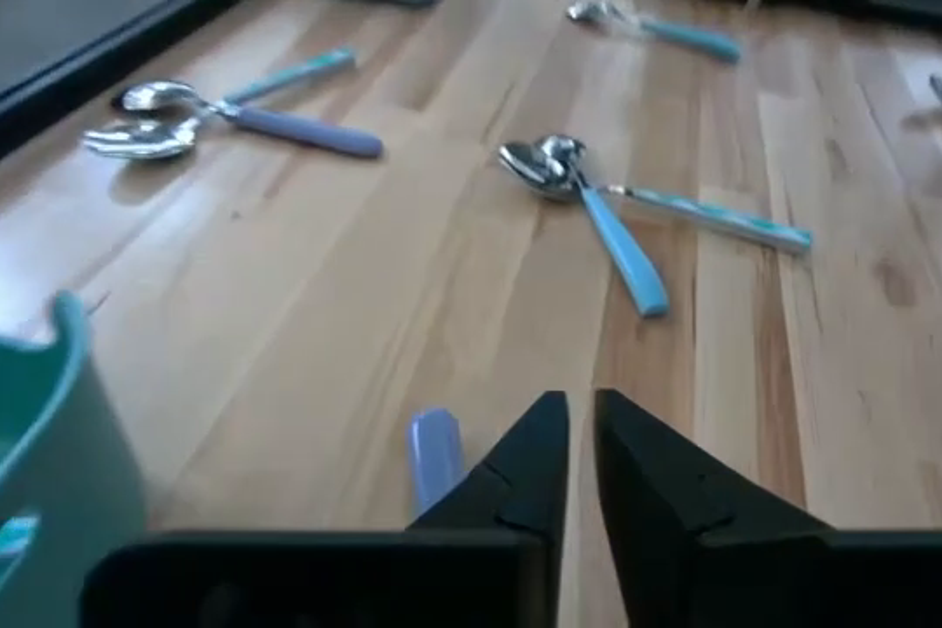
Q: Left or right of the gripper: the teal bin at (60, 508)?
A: left
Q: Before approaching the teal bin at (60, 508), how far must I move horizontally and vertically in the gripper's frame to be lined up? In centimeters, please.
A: left: 12.6 centimetres / down: 3.5 centimetres
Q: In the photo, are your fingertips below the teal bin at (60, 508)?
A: no
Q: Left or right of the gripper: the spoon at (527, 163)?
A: left
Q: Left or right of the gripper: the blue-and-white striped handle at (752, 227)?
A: right
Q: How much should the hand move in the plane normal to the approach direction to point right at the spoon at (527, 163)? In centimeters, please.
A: left: 1.5 centimetres / up: 3.0 centimetres
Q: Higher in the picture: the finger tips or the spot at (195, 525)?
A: the finger tips
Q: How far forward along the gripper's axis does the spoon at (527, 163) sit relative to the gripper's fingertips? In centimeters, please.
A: 23.0 centimetres
